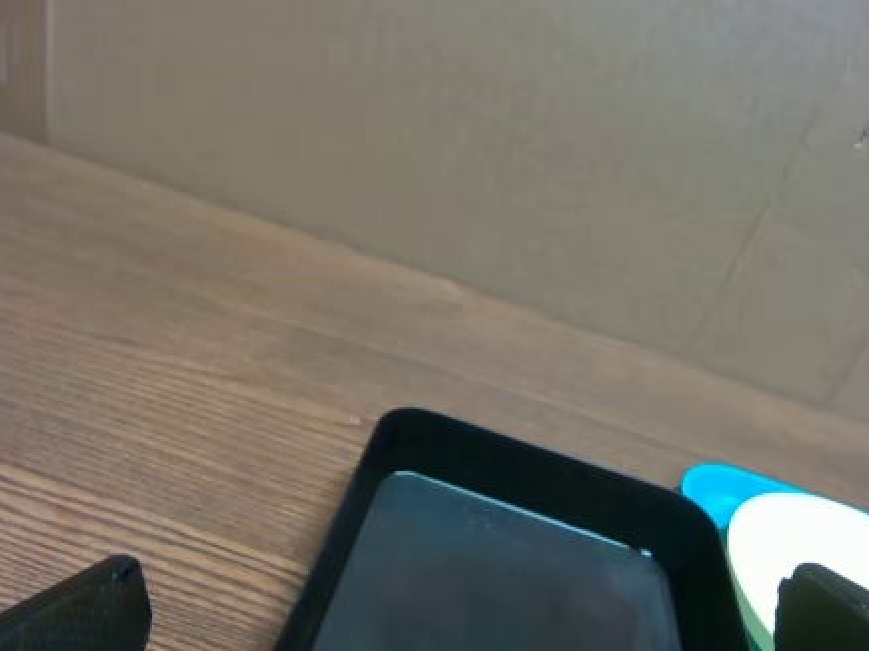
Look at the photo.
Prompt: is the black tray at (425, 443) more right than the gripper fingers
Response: No.

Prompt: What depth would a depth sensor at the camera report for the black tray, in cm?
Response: 35.9 cm.

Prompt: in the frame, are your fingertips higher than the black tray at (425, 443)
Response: No.

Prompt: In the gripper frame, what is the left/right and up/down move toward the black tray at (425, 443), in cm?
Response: Left by 2.2 cm, then down by 12.6 cm.

